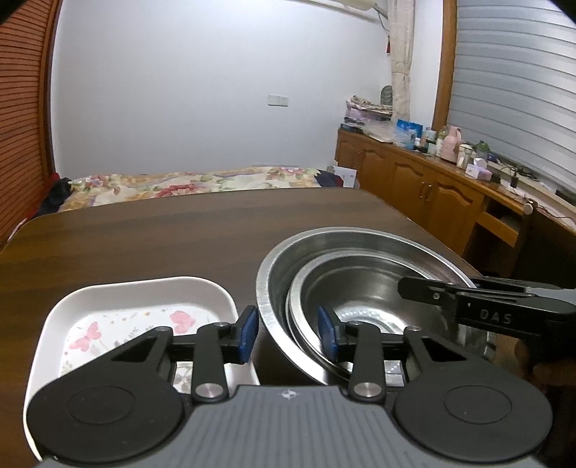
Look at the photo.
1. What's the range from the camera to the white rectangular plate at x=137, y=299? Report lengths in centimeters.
Approximately 18 cm.
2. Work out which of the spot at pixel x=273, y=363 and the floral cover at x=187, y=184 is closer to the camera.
That would be the spot at pixel x=273, y=363.
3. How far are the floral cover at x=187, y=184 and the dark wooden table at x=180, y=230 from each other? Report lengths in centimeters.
The distance is about 104 cm.
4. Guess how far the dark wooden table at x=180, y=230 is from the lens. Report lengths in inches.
About 13 in from the camera.
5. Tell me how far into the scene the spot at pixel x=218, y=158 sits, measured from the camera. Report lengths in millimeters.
2057 mm or so.
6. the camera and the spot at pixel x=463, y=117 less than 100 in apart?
Yes
